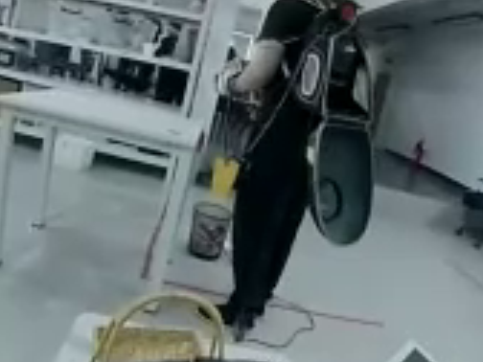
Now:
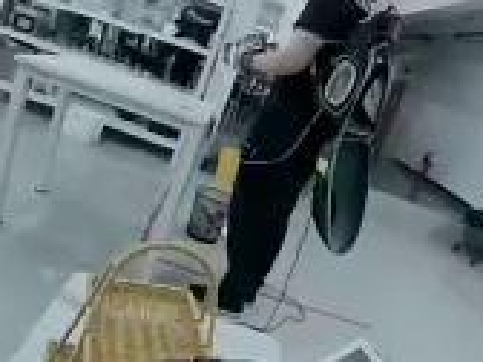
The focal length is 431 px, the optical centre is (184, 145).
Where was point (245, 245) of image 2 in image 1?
[250, 257]
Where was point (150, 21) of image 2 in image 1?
[129, 43]
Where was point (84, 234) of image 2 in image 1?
[86, 262]
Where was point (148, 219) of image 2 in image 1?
[148, 242]
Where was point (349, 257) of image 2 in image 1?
[356, 250]
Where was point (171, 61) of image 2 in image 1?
[154, 79]
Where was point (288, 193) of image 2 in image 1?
[290, 197]
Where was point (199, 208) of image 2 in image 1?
[199, 226]
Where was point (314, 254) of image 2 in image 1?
[318, 252]
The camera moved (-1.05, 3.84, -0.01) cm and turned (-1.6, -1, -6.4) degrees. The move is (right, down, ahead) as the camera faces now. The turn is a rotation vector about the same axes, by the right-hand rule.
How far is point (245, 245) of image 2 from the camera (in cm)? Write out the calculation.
Match in image 1: (250, 257)
Lens distortion: small
Corrected for the turn = (250, 257) rotated by (1.6, 1, 6.4) degrees = (245, 252)
Disparity in y = 252 - 245 = 7 px, too small to triangulate
Estimated depth ~ 173.0 cm
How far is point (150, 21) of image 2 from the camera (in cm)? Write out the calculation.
Match in image 1: (129, 43)
Lens distortion: small
Corrected for the turn = (129, 43) rotated by (1.6, 1, 6.4) degrees = (149, 25)
Disparity in y = 25 - 21 = 4 px, too small to triangulate
Estimated depth ~ 353.7 cm
